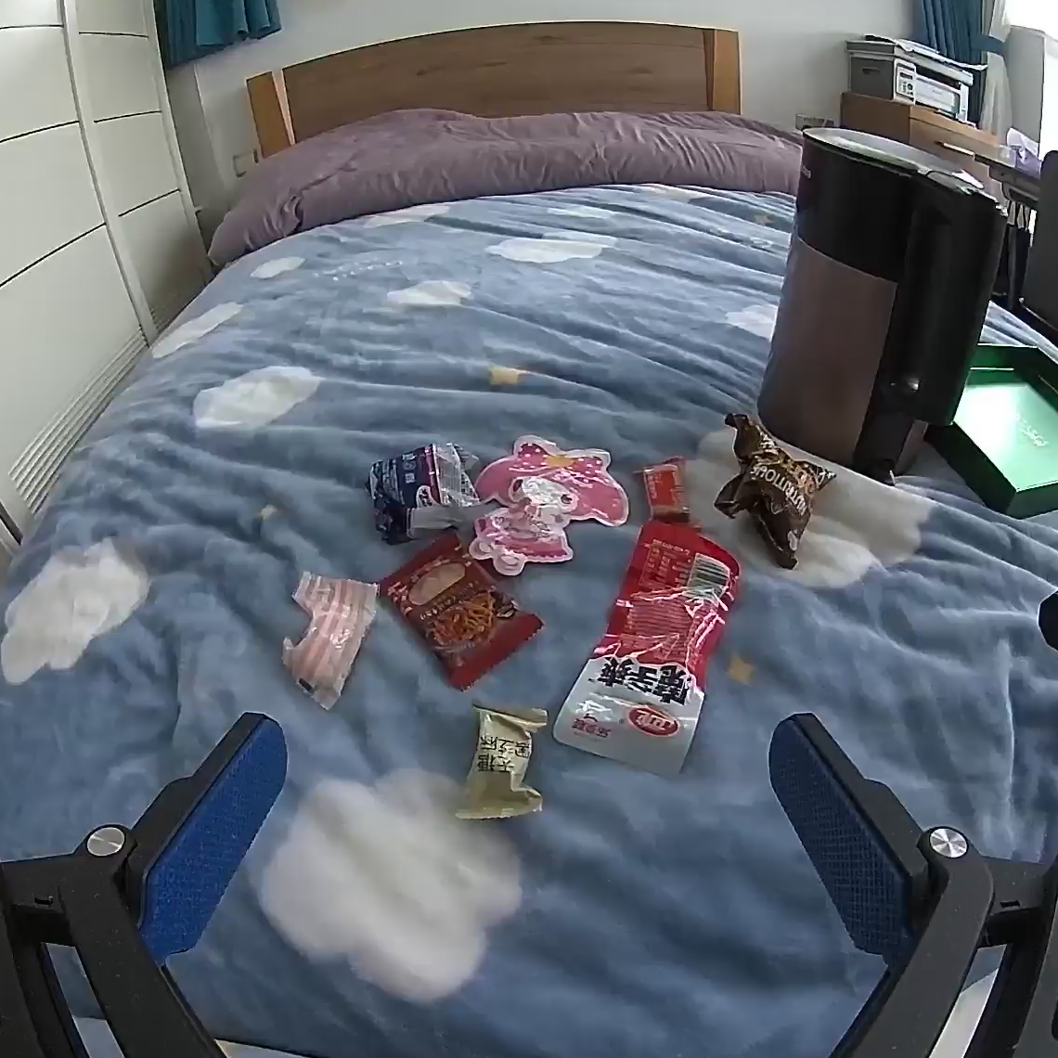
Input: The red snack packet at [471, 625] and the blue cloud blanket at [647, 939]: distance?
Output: It comes to 0.180 m.
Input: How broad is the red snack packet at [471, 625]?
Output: About 0.049 m.
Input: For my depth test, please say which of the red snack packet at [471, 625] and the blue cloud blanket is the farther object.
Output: I think the red snack packet.
